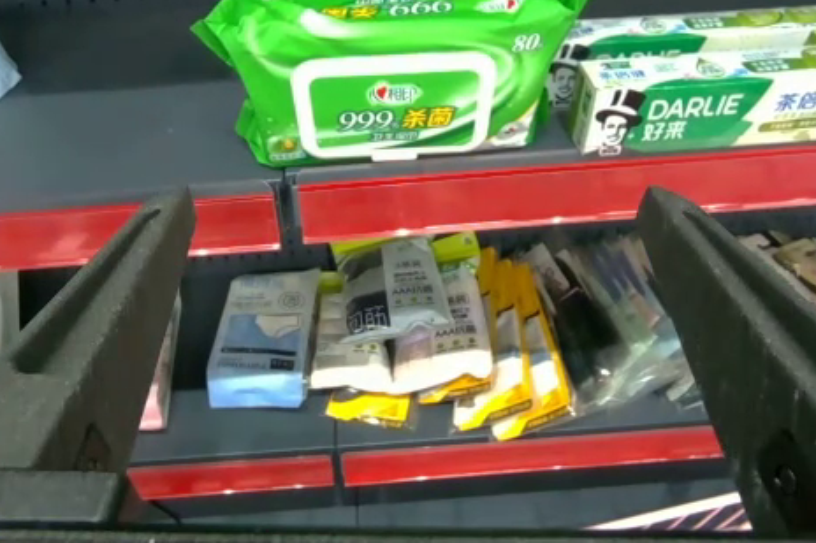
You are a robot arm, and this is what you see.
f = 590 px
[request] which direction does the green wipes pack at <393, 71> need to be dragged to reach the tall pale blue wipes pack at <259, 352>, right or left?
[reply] left
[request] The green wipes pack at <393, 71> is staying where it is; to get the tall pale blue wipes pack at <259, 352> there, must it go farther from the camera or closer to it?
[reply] closer
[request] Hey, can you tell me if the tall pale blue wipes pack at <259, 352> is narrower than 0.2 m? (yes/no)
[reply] yes
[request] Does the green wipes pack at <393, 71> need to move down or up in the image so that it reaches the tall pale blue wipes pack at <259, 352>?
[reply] down
